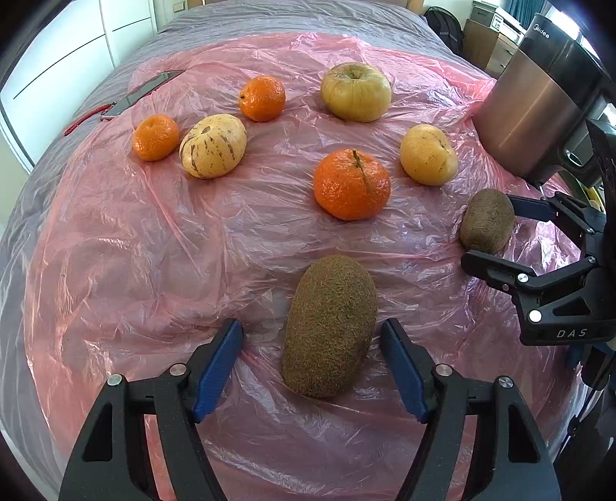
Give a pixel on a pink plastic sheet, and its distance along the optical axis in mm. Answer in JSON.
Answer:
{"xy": [153, 239], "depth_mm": 126}

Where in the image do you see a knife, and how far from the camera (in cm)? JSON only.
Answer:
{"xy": [142, 94], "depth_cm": 23.9}

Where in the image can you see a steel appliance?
[539,108]

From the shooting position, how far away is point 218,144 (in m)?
0.139

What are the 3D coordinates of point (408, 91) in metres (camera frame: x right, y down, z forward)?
(0.122, -0.206, 0.217)

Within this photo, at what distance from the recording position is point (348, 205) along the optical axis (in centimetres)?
13.2

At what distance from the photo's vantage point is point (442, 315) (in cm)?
12.3

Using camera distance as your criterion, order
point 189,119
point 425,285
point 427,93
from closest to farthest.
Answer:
point 425,285, point 189,119, point 427,93

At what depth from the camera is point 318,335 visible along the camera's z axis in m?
0.097

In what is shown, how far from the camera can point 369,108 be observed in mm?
176

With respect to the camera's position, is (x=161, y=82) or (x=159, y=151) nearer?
(x=159, y=151)

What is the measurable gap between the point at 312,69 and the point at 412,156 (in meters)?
0.179

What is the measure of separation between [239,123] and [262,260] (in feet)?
0.352

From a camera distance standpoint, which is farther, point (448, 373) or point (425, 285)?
point (425, 285)

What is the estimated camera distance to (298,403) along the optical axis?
94 millimetres

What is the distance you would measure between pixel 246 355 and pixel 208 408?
0.040m

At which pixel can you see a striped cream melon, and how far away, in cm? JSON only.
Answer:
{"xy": [213, 145], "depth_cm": 13.8}

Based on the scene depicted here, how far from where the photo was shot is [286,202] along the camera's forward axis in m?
0.148

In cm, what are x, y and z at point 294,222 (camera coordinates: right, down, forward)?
(-0.9, -2.3, 14.2)

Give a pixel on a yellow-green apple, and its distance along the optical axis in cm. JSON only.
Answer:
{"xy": [355, 92], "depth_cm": 16.7}

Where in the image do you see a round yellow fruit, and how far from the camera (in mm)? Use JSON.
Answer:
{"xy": [429, 153], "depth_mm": 145}

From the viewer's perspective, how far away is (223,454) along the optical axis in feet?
0.244

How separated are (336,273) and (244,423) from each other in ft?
0.273
